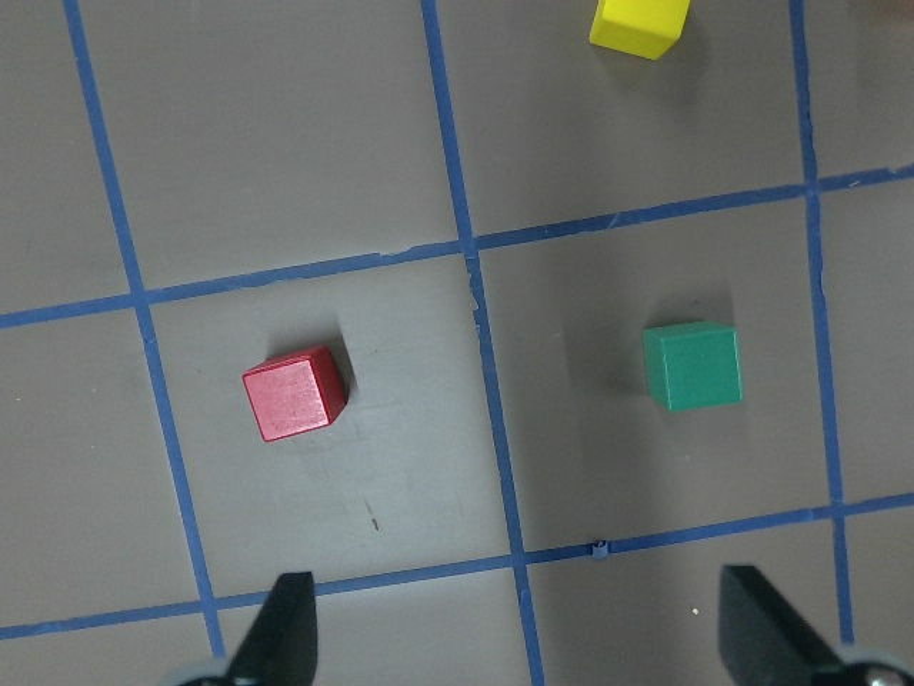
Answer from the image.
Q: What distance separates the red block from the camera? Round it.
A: 43 centimetres or so.
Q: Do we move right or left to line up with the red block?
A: It's left for the red block.
